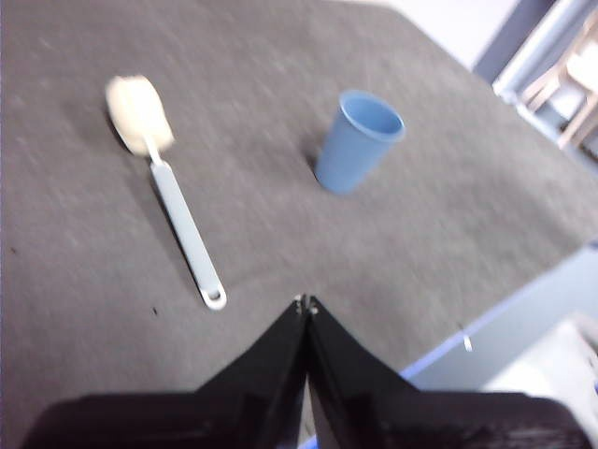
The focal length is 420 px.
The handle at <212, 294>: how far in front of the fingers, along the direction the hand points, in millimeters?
217 mm.
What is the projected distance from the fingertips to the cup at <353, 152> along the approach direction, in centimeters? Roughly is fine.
36 cm.
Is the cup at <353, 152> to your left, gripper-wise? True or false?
False.
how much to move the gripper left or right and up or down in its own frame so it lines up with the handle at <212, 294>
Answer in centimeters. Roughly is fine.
8 cm left, 12 cm down.
